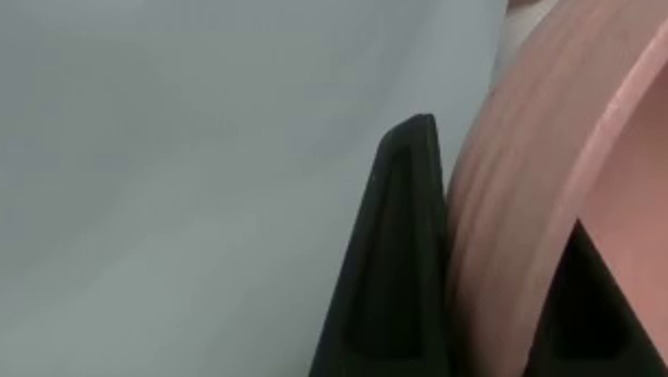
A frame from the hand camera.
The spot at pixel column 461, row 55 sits 15.7 in from the camera.
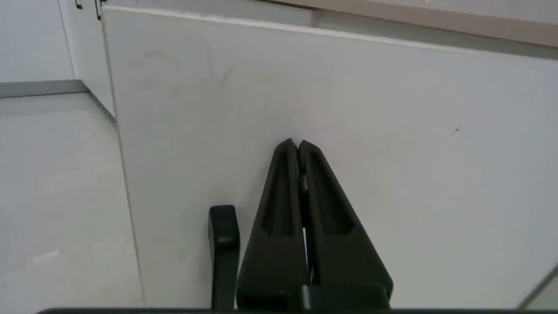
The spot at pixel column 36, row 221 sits 35.7 in from the camera.
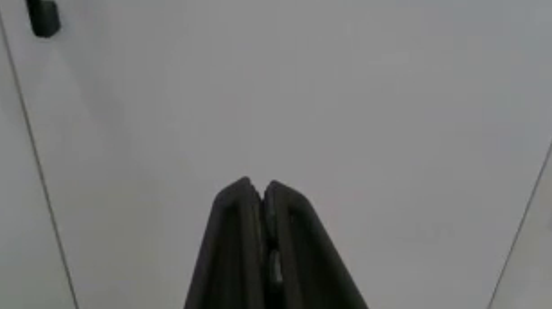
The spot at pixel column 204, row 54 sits 16.4 in from the camera.
